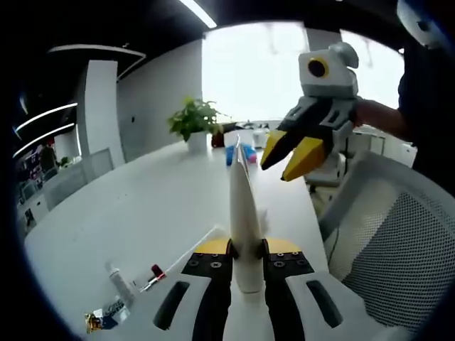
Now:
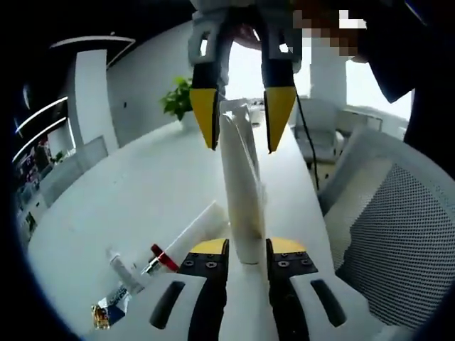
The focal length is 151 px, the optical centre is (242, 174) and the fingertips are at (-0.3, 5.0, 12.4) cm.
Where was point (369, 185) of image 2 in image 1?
[370, 208]
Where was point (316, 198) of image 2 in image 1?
[316, 221]
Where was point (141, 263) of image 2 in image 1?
[140, 281]
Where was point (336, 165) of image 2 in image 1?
[339, 188]
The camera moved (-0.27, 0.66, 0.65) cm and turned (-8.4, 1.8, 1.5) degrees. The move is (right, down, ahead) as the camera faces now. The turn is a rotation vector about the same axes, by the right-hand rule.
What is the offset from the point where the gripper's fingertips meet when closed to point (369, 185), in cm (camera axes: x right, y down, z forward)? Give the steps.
Same point in image 1: (370, 208)
Lens distortion: too large to triangulate
Depth ~ 18.2 cm
Right of the camera ~ 20.8 cm
Down from the camera ~ 1.8 cm
From the fingertips = (right, down, depth) - fingertips = (20.8, 1.8, 18.2) - (-0.3, 5.0, 12.4) = (21.1, -3.2, 5.8) cm
Between the fingers? no
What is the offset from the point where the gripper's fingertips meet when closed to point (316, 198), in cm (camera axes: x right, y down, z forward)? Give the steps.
Same point in image 1: (316, 221)
Lens distortion: too large to triangulate
Depth ~ 26.7 cm
Right of the camera ~ 14.5 cm
Down from the camera ~ 4.7 cm
From the fingertips = (right, down, depth) - fingertips = (14.5, 4.7, 26.7) - (-0.3, 5.0, 12.4) = (14.8, -0.3, 14.3) cm
Between the fingers? no
